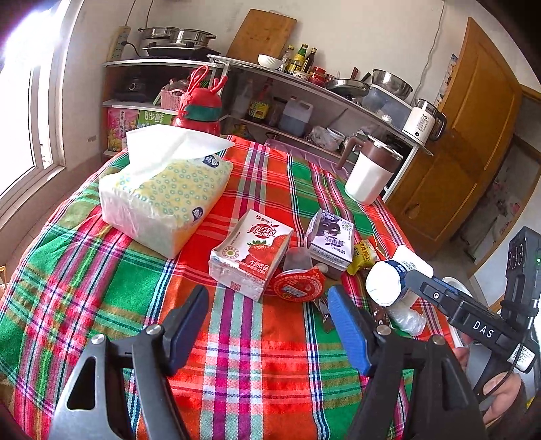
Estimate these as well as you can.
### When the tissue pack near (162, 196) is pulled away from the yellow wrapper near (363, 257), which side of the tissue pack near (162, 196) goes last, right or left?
right

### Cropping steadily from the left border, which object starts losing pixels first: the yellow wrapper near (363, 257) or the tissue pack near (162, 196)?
the tissue pack

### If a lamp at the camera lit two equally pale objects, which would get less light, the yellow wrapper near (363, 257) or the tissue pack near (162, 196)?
the yellow wrapper

